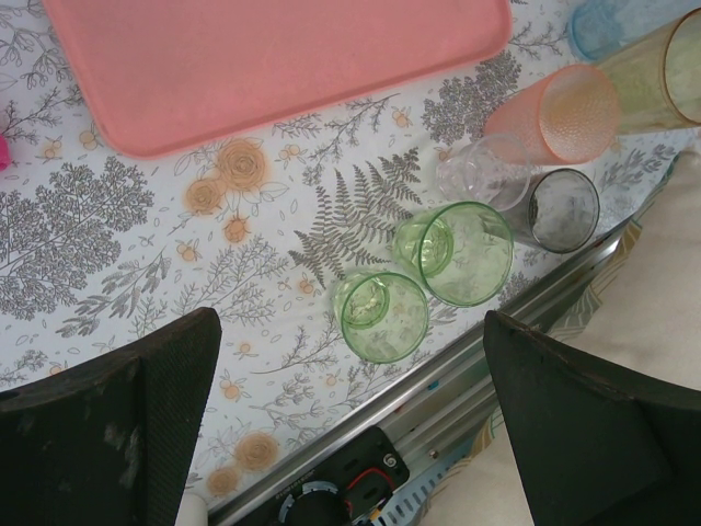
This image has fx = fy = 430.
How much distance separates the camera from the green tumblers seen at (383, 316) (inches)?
Approximately 16.3 in.
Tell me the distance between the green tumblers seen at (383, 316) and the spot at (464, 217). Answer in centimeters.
I get 12.2 cm.
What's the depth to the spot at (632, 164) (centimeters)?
47.3 cm, roughly.
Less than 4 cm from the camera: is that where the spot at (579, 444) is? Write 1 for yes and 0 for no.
0
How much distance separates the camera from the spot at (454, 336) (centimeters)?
Depth: 44.4 cm.
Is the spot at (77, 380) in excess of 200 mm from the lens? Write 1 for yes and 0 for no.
0
